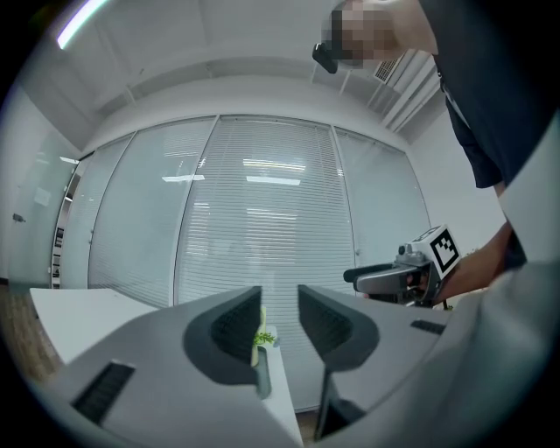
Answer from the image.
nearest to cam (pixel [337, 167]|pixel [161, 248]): Pixel [161, 248].
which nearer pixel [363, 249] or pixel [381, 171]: Pixel [363, 249].
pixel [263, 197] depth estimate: 72.4 cm.
